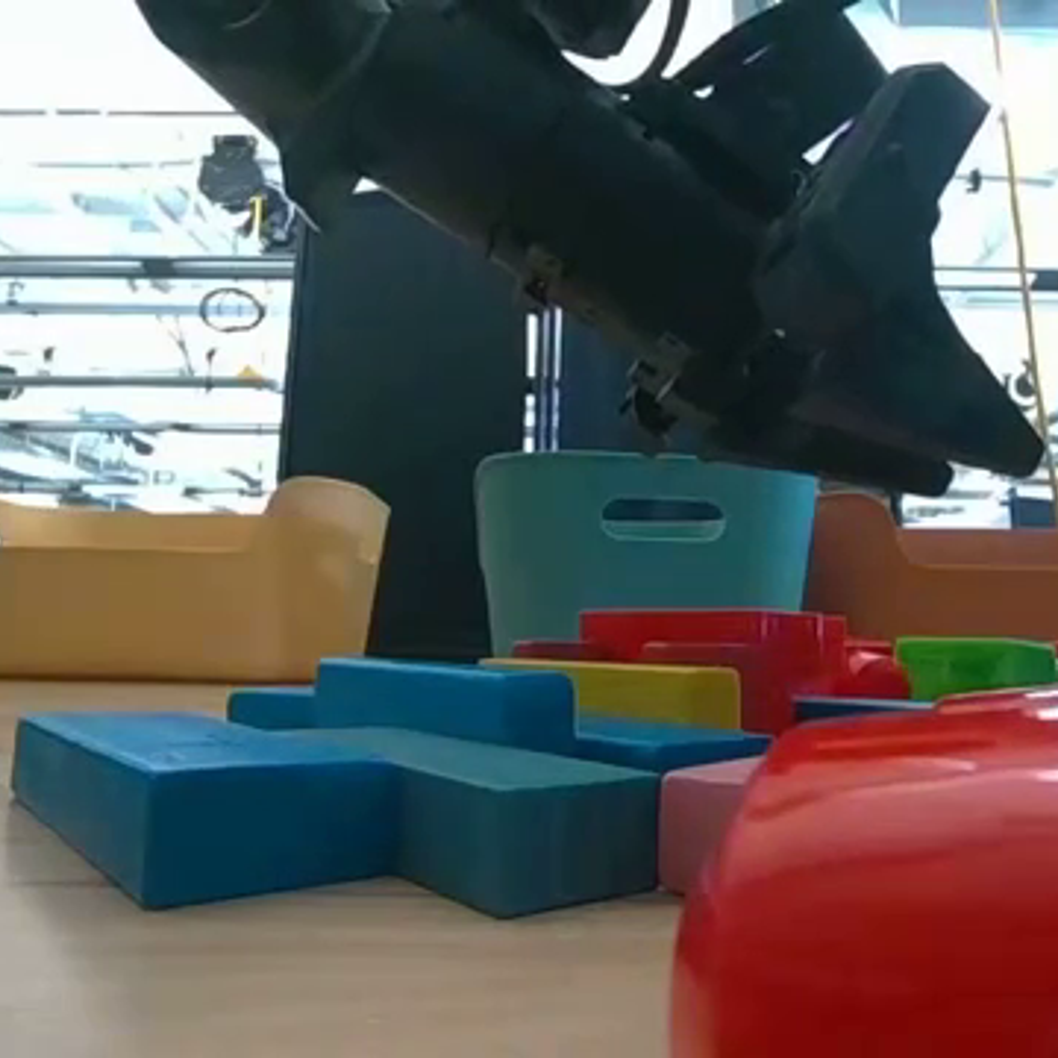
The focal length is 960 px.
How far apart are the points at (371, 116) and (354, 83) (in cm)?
0.9
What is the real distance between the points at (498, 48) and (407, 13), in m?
0.024
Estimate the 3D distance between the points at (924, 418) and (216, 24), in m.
0.219
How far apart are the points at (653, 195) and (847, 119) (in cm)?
6.8
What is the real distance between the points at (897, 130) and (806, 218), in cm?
2.6
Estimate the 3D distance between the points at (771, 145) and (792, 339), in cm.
7.3
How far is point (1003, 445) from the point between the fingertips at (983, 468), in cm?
2.8
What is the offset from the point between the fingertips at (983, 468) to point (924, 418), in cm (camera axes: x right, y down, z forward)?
-3.1, -1.0, -3.8
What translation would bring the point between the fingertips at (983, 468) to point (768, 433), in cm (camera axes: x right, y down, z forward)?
-6.0, -1.2, 1.8
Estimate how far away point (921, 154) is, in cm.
18.8
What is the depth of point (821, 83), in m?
0.263
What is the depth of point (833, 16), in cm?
26.7
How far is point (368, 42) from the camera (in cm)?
24.6
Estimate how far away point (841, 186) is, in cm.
18.4
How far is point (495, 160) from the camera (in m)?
0.247
